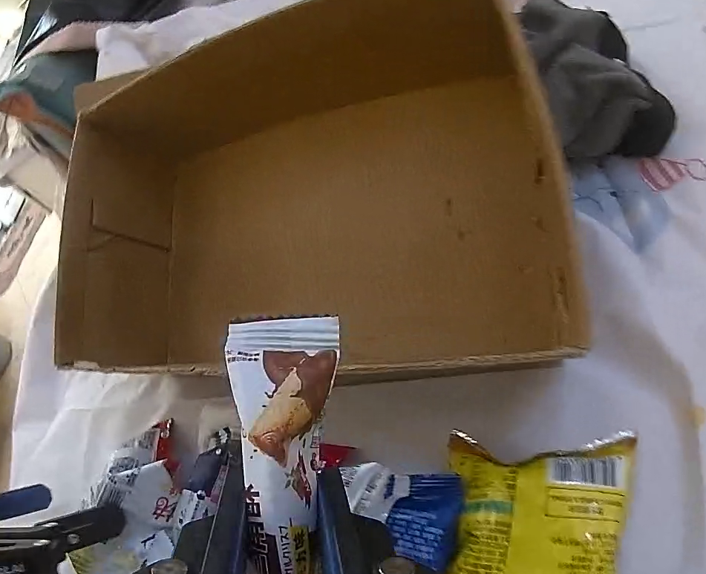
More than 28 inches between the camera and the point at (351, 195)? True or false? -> False.
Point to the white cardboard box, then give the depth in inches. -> No white cardboard box visible.
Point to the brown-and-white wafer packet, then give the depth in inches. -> (283, 438), 3.9 inches
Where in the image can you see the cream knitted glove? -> Cream knitted glove not visible.
